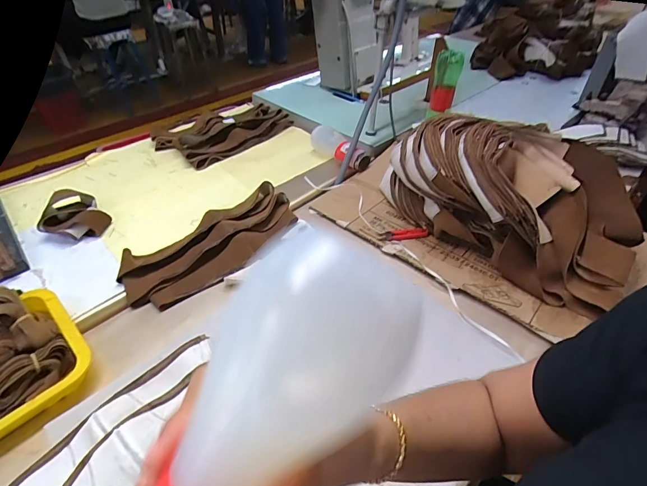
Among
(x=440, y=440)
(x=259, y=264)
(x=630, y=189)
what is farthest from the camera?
(x=630, y=189)

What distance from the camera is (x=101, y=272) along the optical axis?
65.1 centimetres

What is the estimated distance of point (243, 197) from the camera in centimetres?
82.8

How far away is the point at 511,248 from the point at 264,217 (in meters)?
0.442

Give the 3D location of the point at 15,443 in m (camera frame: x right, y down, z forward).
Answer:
(-0.389, 0.254, 0.464)

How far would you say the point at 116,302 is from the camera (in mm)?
613

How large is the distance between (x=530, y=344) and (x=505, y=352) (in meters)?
0.041

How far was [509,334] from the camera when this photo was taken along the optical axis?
0.554 metres

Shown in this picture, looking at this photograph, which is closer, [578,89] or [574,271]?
[574,271]

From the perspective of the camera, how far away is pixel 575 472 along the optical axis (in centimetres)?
22.8

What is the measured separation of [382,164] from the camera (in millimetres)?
897

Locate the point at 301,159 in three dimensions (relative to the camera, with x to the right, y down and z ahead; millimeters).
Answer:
(-59, -223, 977)

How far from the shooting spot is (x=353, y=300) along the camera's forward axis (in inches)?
23.88

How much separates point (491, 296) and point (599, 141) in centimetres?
52.4

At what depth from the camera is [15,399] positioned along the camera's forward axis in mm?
476

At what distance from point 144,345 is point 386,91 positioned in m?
0.961

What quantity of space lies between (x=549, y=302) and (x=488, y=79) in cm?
98.4

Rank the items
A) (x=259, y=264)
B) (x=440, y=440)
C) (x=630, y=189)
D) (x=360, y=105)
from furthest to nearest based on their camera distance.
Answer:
(x=360, y=105) → (x=630, y=189) → (x=259, y=264) → (x=440, y=440)

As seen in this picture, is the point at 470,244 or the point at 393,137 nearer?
the point at 470,244

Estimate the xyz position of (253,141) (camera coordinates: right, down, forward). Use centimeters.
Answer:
(-18.3, -26.4, 95.5)

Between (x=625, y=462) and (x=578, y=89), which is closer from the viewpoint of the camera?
(x=625, y=462)

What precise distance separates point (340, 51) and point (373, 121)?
273 mm

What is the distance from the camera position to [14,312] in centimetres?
51.0
